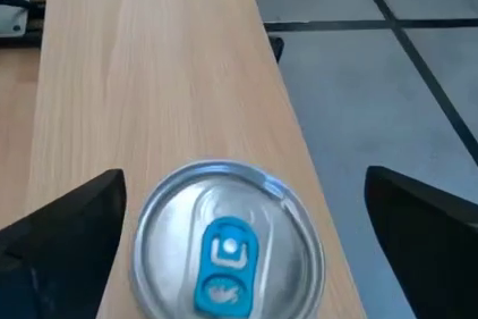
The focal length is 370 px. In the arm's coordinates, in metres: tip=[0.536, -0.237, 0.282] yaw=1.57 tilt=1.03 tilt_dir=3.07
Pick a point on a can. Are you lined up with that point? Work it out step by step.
Can: at (227, 269)
Spot straight below the gripper: (199, 295)
Gap right in the picture: about 0.016 m
Gap up in the picture: about 0.014 m
Picture right, in the arm's axes = (cos(yaw), sin(yaw)) = (cos(1.57), sin(1.57)) = (0.001, 1.000)
Picture up, in the arm's axes = (-sin(yaw), cos(yaw)) = (-1.000, 0.001)
Move = gap right * picture right + gap up * picture up = 0.016 * (0.001, 1.000) + 0.014 * (-1.000, 0.001) = (-0.014, 0.016) m
Goal = tip + move = (0.536, -0.237) + (-0.014, 0.016) = (0.522, -0.221) m
Length of the move = sqrt((-0.014)^2 + 0.016^2) = 0.021 m
Lined up (within 0.02 m)? 0.021 >= 0.02, so no
